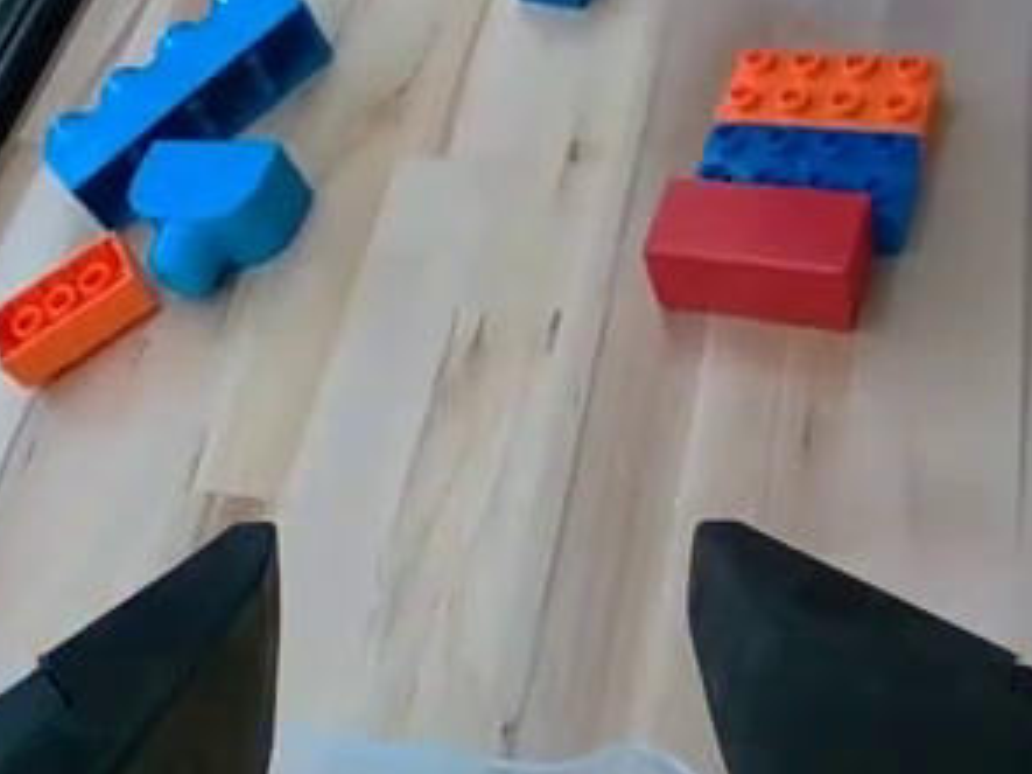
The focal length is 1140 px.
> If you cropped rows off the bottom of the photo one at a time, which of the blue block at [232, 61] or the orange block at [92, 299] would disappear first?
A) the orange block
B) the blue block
A
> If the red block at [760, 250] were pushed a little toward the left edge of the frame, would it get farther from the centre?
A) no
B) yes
A
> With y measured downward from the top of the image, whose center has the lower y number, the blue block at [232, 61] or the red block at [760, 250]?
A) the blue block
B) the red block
A
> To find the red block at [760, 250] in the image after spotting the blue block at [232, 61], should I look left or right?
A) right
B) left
A
